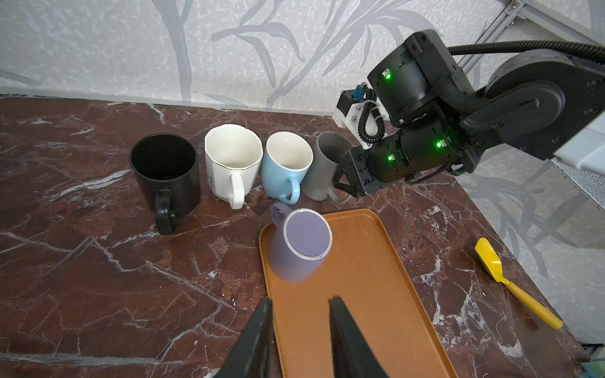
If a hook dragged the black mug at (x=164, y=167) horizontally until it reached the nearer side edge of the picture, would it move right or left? left
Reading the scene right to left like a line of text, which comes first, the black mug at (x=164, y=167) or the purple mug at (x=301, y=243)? the purple mug
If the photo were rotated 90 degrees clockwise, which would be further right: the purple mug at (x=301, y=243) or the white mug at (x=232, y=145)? the white mug
